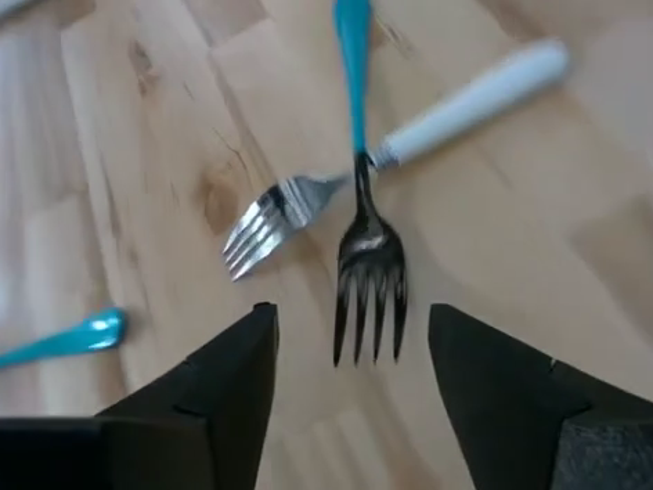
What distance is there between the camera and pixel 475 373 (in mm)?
82

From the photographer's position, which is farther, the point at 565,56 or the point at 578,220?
the point at 565,56

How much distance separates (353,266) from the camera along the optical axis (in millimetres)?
172

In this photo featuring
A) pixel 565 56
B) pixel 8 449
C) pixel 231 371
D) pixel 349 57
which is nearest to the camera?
pixel 8 449

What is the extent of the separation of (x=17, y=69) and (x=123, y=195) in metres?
0.165

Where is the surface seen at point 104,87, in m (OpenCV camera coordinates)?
(-0.136, -0.096, 0.271)

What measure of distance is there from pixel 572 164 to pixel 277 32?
166mm

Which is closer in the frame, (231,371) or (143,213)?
(231,371)

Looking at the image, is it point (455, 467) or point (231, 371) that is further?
point (455, 467)

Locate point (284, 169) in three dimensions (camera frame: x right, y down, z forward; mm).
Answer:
(-20, -35, 209)

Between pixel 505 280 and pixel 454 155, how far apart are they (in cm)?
5.7

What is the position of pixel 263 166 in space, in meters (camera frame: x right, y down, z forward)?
(-0.030, -0.037, 0.213)

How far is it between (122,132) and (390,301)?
183 millimetres

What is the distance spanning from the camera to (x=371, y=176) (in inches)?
7.63

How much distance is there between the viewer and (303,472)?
155mm

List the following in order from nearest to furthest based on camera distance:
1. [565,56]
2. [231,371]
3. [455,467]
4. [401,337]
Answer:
[231,371], [455,467], [401,337], [565,56]

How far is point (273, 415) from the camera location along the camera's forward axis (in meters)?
0.166

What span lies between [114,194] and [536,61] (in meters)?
0.210

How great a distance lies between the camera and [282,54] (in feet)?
0.784

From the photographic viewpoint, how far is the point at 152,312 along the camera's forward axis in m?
0.198

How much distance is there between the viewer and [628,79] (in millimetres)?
179

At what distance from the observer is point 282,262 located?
0.190m

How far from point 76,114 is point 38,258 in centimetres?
9.5
